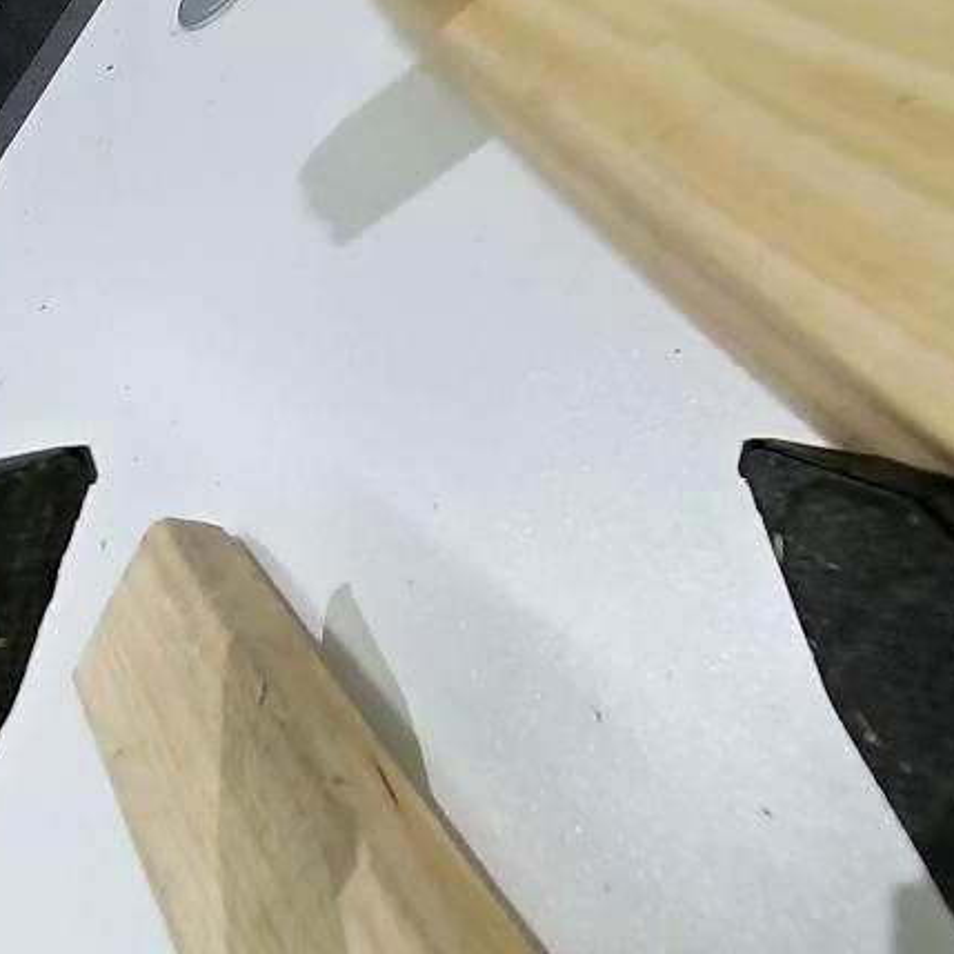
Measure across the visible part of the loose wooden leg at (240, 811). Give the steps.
Actual size ≈ 4.8 cm
Endpoints: (148, 875), (369, 725)
Apparent size = √((369 - 148)² + (875 - 725)²) = 267 px
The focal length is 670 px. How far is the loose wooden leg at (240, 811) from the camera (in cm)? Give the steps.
Distance from the camera = focal length · actual size / apparent size = 670 · 4.8 / 267 = 12.0 cm
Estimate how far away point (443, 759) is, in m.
0.12
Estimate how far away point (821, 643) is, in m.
0.08
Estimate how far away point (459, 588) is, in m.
0.13
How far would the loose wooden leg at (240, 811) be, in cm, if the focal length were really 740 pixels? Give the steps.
Distance from the camera = focal length · actual size / apparent size = 740 · 4.8 / 267 = 13.3 cm
